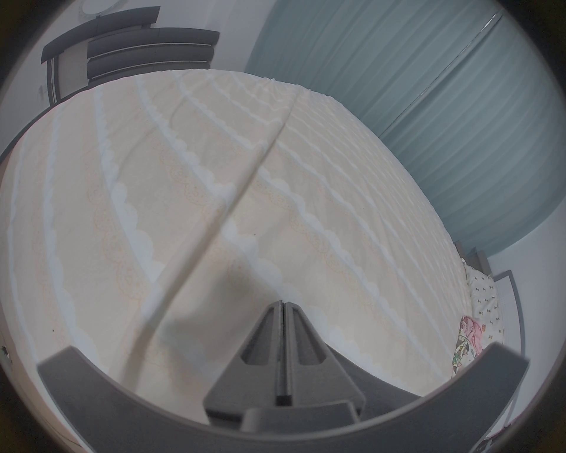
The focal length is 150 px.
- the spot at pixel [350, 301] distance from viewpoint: 14.2cm
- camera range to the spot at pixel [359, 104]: 97.6cm
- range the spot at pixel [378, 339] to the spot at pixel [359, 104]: 152.9cm
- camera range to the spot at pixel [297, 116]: 31.6cm
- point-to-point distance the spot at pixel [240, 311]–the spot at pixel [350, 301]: 11.2cm
